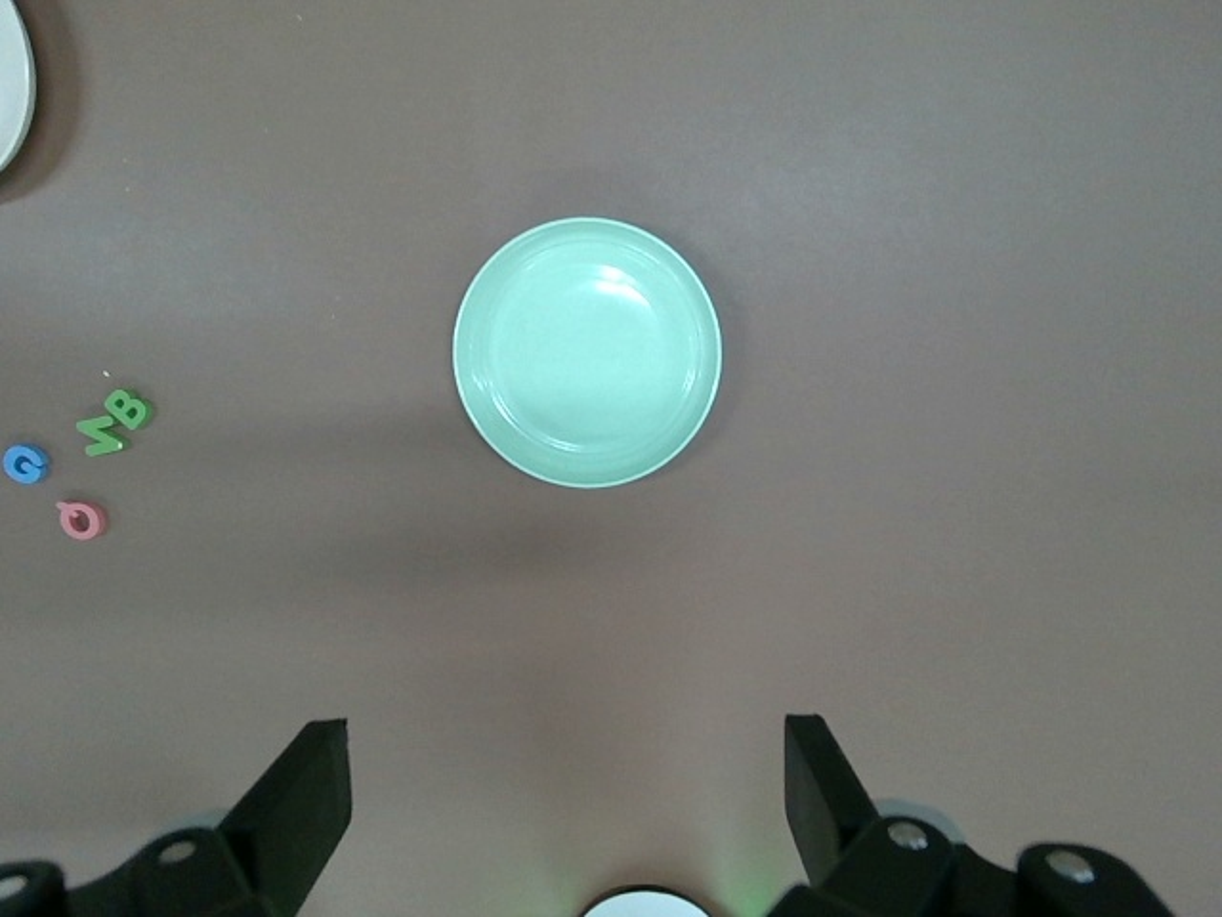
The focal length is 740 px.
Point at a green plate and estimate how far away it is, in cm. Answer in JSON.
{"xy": [587, 339], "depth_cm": 56.1}
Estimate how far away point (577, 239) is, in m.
0.538
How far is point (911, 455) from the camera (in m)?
0.573
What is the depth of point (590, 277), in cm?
55.0
